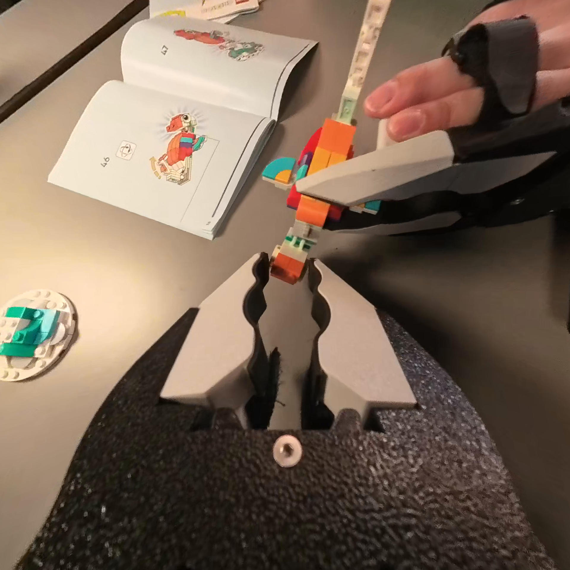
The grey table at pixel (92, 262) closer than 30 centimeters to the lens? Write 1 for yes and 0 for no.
1
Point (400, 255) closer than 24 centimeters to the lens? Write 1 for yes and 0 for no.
1
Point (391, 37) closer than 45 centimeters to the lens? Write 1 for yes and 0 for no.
1
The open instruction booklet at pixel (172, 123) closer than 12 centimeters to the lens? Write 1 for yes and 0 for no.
0
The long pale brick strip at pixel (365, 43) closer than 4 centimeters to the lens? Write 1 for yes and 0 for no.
0
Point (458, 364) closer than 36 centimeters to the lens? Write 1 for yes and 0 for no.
1
